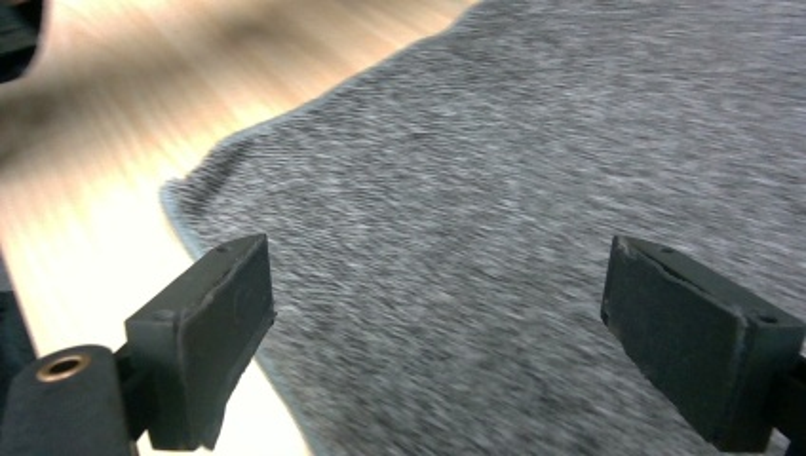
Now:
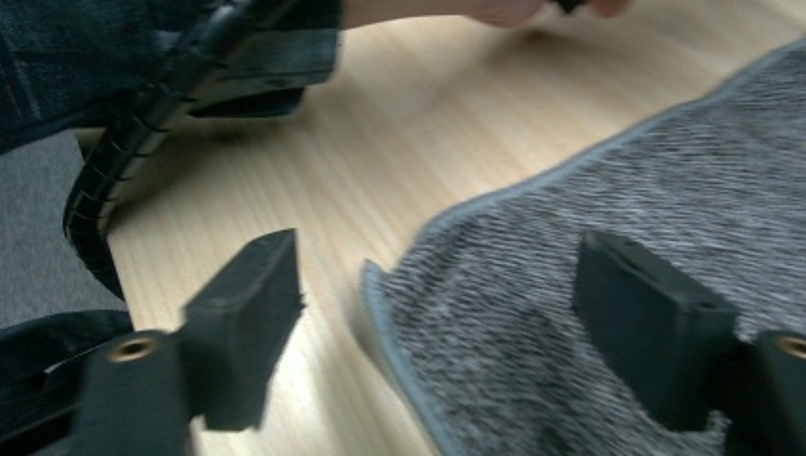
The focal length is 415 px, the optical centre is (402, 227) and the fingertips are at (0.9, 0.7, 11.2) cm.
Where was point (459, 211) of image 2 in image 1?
[240, 135]
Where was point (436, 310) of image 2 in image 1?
[218, 203]
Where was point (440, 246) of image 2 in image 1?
[218, 158]
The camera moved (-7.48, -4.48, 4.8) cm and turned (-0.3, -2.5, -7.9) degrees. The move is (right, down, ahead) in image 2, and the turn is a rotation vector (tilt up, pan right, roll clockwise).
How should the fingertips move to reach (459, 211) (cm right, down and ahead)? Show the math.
In image 1: (240, 135)
Lens distortion: small
Corrected for the turn = (240, 135) rotated by (0.3, 2.5, 7.9) degrees = (274, 114)
Shift in x = 274 − 459 = -185 px
Pixels from centre = 274 − 402 = -128 px
Depth = (focal length × move right − pixels from centre × move ahead) / shift = (415 × (-7.48) − (-128) × 4.8) / (-185) = (-3104.2 − (-614.4)) / (-185) = -2489.8 / (-185) = 13.5 cm
Right of the camera = (x − centre x) × depth / focal length = (459 − 402) × 13.5 / 415 = 1.9 cm
Down from the camera = (y − centre y) × depth / focal length = (211 − 227) × 13.5 / 415 = -0.5 cm
From the fingertips = (right, down, depth) − fingertips = (1.9, -0.5, 13.5) − (0.9, 0.7, 11.2) = (1.0, -1.2, 2.3) cm
Between the fingers? no
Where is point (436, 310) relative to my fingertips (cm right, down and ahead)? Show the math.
In image 1: (218, 203)
Lens distortion: small
Corrected for the turn = (218, 203) rotated by (0.3, 2.5, 7.9) degrees = (244, 178)
Shift in x = 244 − 436 = -192 px
Pixels from centre = 244 − 402 = -158 px
Depth = (focal length × move right − pixels from centre × move ahead) / shift = (415 × (-7.48) − (-158) × 4.8) / (-192) = (-3104.2 − (-758.4)) / (-192) = -2345.8 / (-192) = 12.2 cm
Right of the camera = (x − centre x) × depth / focal length = (436 − 402) × 12.2 / 415 = 1.0 cm
Down from the camera = (y − centre y) × depth / focal length = (310 − 227) × 12.2 / 415 = 2.4 cm
From the fingertips = (right, down, depth) − fingertips = (1.0, 2.4, 12.2) − (0.9, 0.7, 11.2) = (0.1, 1.7, 1.0) cm
Between the fingers? no
